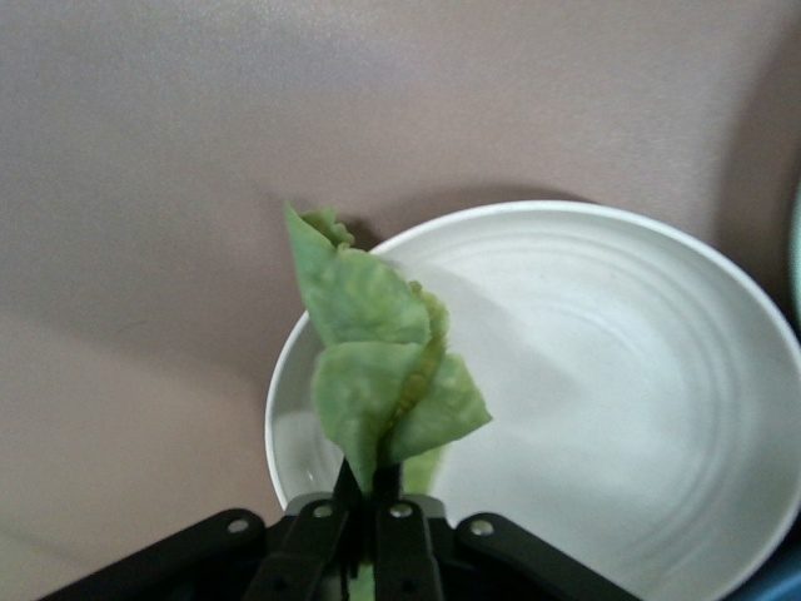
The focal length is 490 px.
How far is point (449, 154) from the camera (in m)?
0.170
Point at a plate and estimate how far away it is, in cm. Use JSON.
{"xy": [632, 362], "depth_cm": 18.2}
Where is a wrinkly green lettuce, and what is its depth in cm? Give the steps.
Pixel: (393, 397)
Opposite edges: (318, 211), (419, 453)
Size in pixels = √((419 − 318)² + (453 − 211)²) = 262 px
Real size ≈ 7.6 cm
Distance from the camera = focal length × real size ÷ size in pixels = 490 × 7.6 ÷ 262 = 14.2 cm
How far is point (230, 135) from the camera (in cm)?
17.6
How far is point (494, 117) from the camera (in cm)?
16.4
